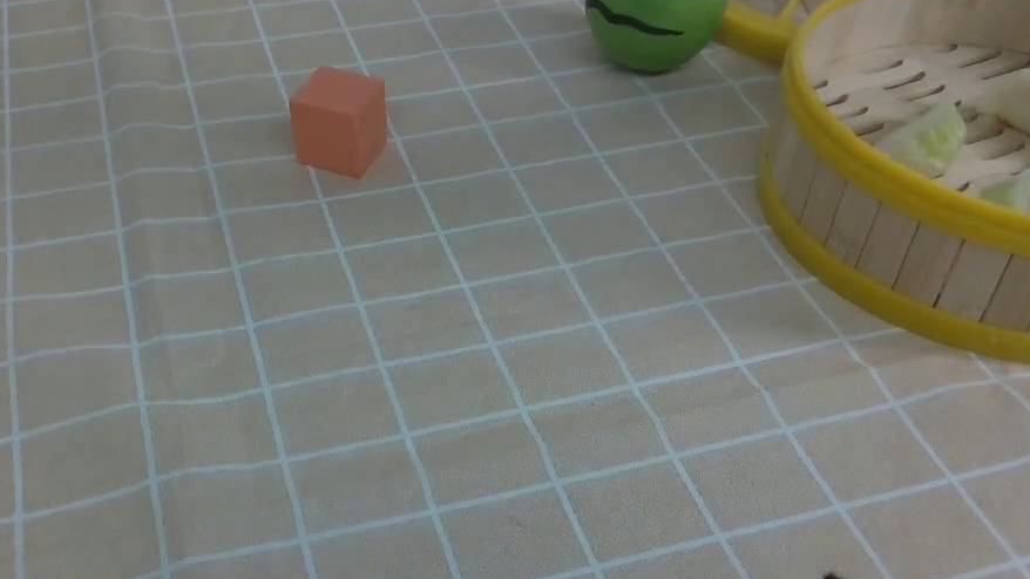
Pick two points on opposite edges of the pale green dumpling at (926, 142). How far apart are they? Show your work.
Real size: about 2.7 cm
Endpoints: (913, 120), (944, 171)
Size in pixels = sqrt((944 - 913)^2 + (171 - 120)^2) = 60 px
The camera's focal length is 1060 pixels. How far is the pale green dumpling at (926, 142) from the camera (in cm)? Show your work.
Depth = focal length * real size / size in pixels = 1060 * 2.7 / 60 = 47.7 cm
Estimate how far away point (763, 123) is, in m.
0.57
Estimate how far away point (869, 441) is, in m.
0.42
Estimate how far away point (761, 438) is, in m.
0.41
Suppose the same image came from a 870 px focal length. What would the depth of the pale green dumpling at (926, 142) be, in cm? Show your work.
Depth = focal length * real size / size in pixels = 870 * 2.7 / 60 = 39.1 cm
